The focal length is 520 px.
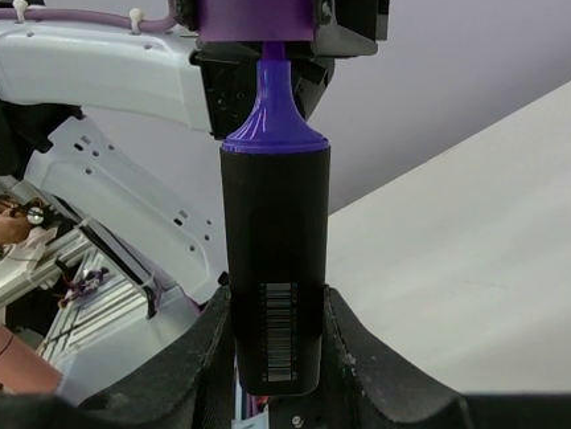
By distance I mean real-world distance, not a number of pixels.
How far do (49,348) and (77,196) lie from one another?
0.65m

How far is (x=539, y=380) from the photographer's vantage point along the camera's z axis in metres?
0.40

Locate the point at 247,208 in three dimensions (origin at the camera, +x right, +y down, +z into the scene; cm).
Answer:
(-0.9, -0.1, 13.0)

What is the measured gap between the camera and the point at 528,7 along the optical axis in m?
0.69

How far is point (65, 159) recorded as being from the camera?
0.42 meters

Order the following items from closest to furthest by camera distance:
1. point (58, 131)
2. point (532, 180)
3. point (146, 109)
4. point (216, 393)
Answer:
point (216, 393) < point (146, 109) < point (58, 131) < point (532, 180)

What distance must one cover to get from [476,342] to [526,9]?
1.585 ft

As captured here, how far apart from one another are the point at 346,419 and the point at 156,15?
2.256 feet

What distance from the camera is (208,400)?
0.08 meters

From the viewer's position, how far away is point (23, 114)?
0.40 meters

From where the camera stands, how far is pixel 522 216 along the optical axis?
544 millimetres

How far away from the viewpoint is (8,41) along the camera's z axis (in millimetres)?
352

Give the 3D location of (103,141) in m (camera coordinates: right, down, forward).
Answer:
(-0.159, -0.064, 0.452)

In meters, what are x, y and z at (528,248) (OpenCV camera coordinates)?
(0.239, 0.033, 0.505)

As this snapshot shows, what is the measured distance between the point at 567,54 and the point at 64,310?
1.02 metres

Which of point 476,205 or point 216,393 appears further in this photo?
point 476,205

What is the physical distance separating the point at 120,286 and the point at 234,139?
0.94 meters

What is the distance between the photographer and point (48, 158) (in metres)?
0.42

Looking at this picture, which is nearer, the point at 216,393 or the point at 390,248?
the point at 216,393

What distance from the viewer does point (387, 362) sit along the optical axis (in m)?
0.09

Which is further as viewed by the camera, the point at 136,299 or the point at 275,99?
the point at 136,299

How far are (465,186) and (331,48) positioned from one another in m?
0.53

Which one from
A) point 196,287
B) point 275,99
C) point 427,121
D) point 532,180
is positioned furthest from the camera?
point 427,121
